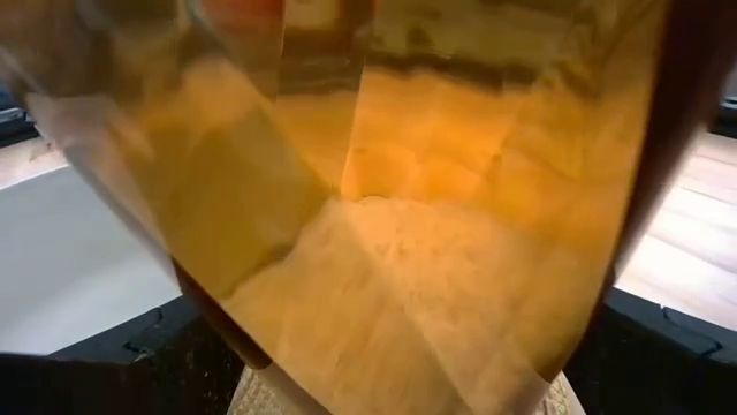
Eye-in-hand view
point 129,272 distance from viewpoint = 21.8 cm
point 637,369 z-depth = 7.0 cm
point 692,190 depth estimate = 22.9 cm
